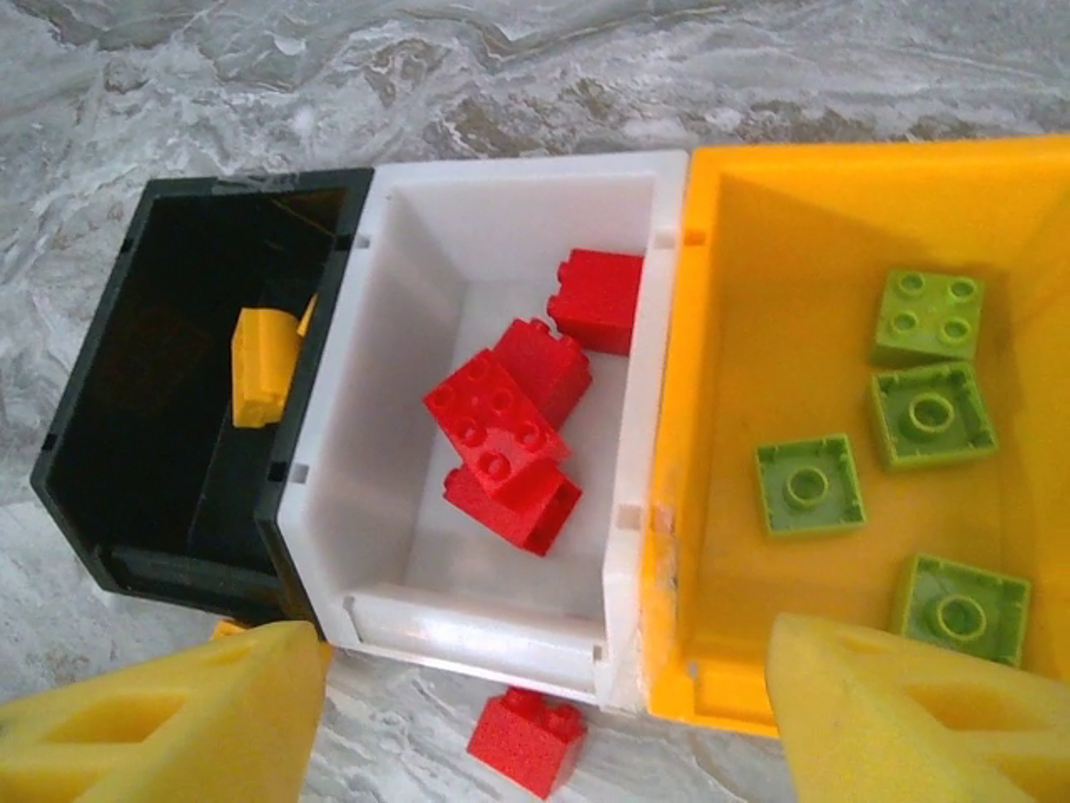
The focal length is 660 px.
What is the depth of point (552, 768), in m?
0.212
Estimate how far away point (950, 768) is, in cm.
5.5
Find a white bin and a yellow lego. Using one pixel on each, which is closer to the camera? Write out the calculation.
White bin: at (502, 218), depth ≈ 25.8 cm
Yellow lego: at (259, 365), depth ≈ 29.9 cm
Depths: 25.8 < 29.9
Closer to the camera: white bin
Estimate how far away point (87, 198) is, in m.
0.432
